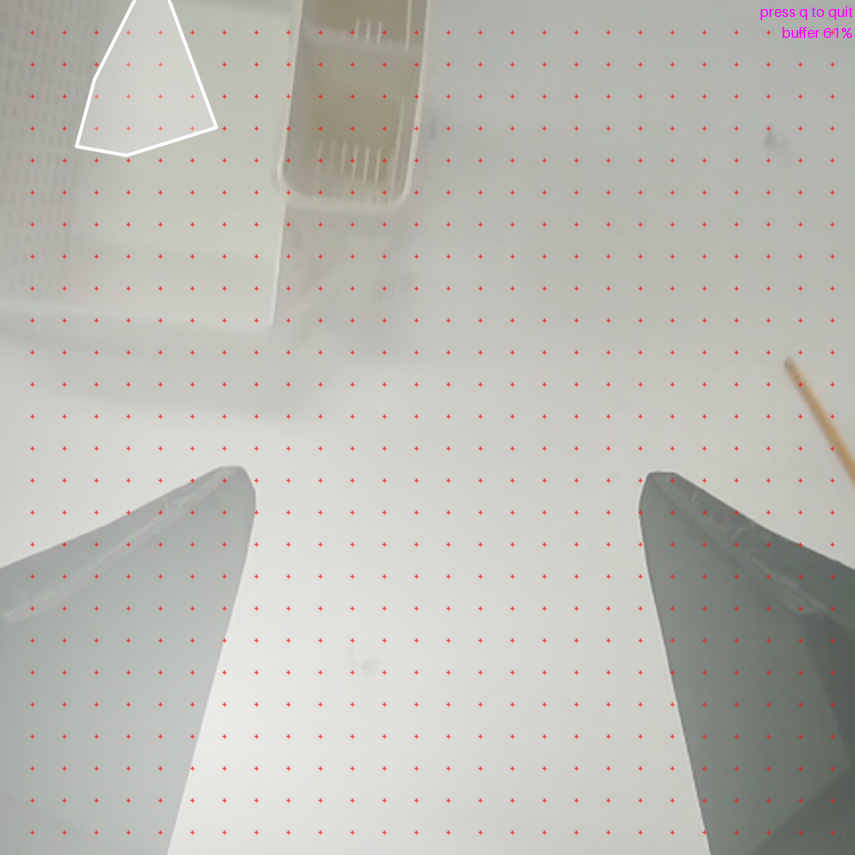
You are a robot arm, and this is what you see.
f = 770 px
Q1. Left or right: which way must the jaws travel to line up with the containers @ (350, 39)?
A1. left

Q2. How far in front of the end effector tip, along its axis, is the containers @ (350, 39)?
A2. approximately 18.2 centimeters

